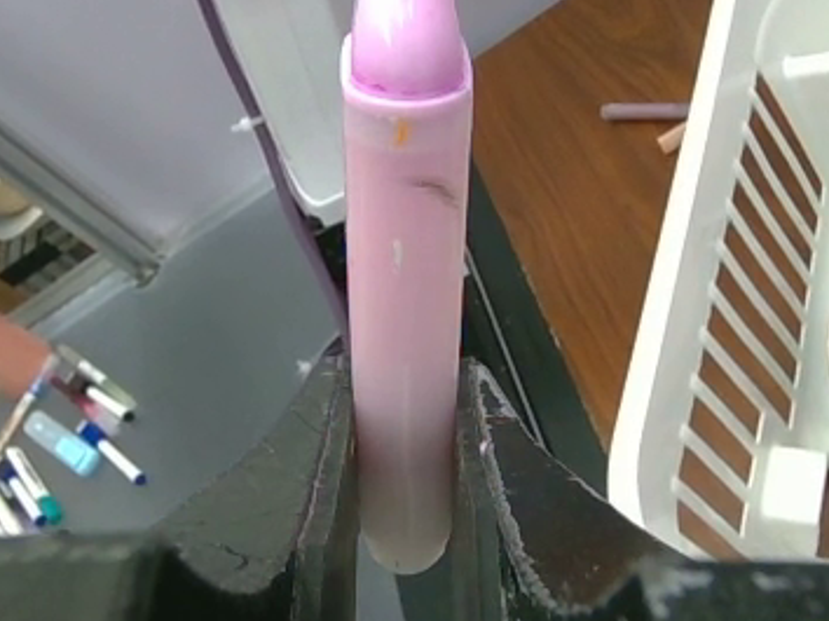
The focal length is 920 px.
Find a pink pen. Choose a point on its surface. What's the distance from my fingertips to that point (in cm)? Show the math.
Where the fingertips would meet: at (407, 378), depth ≈ 14.9 cm
Pink pen: at (403, 160), depth ≈ 9.9 cm
Ahead = object depth - fingertip depth = 9.9 - 14.9 = -5.0 cm
Right of the fingertips ≈ 0.0 cm
Down from the fingertips ≈ -2.9 cm
Distance = √(ahead² + right² + down²) = √((-5.0)² + 0.0² + (-2.9)²) = 5.8 cm
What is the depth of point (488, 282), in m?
0.653
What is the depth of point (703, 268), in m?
0.388
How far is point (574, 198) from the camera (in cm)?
64.9
